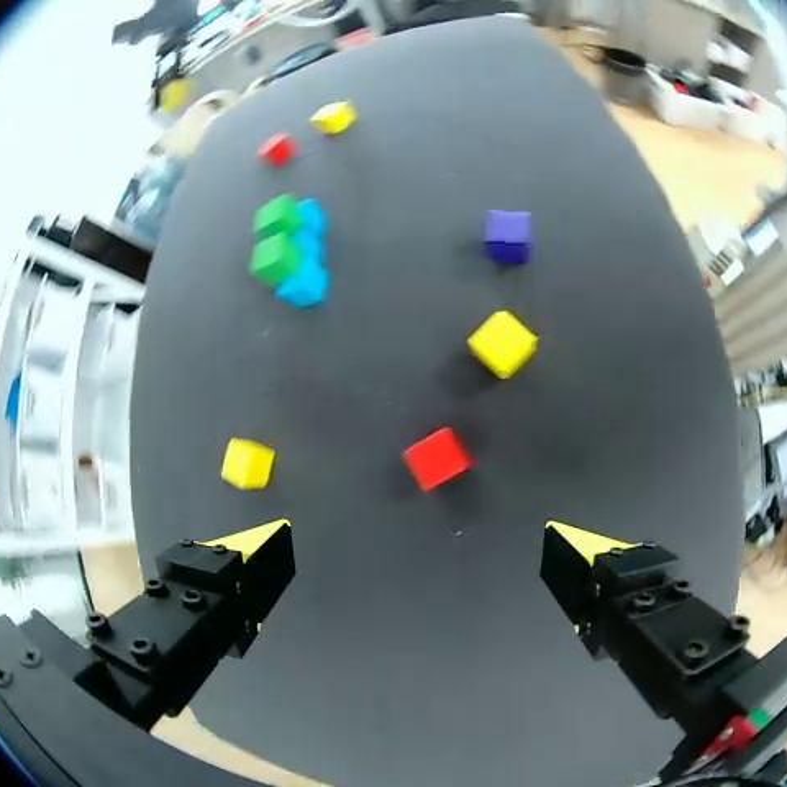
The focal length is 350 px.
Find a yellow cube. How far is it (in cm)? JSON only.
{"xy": [504, 345], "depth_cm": 21.2}
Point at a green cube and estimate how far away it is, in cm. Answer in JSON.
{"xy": [274, 263], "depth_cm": 24.2}
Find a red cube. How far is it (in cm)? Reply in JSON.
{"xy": [438, 458], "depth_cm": 21.4}
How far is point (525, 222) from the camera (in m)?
0.219
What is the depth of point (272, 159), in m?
0.339
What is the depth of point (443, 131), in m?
0.289
